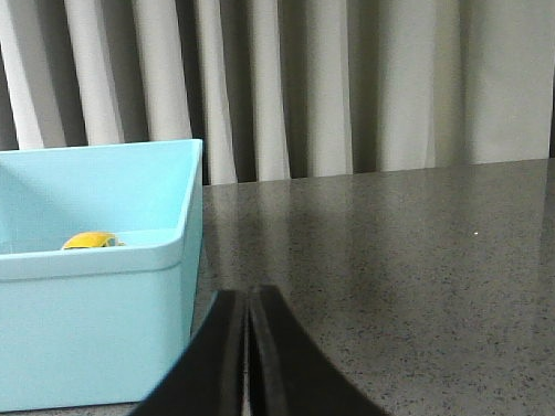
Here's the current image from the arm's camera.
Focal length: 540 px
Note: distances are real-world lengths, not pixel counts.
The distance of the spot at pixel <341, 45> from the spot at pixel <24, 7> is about 418 mm.
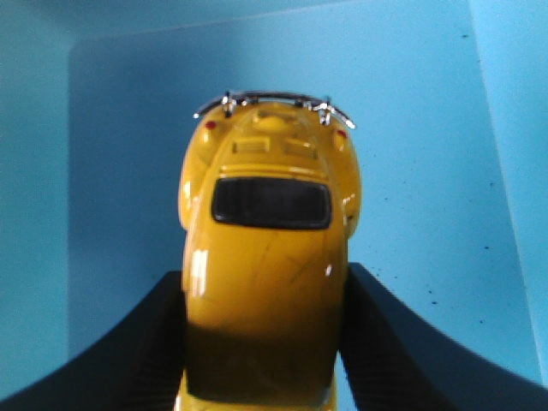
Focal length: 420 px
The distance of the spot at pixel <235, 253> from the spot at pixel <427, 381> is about 44 mm.
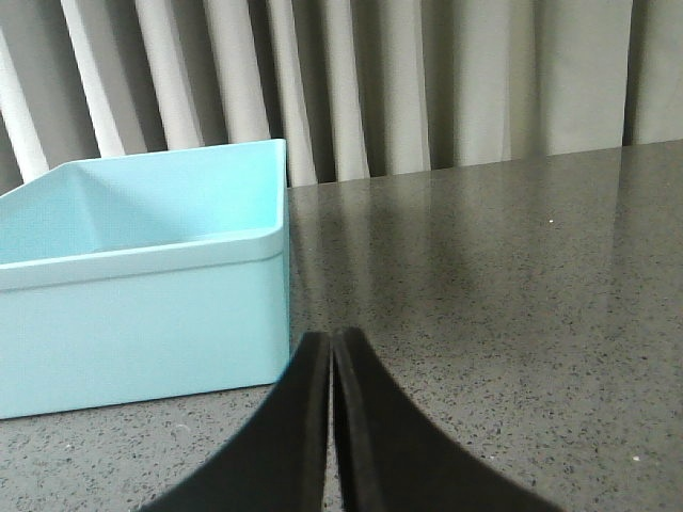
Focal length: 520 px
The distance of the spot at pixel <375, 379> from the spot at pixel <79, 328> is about 254 mm.
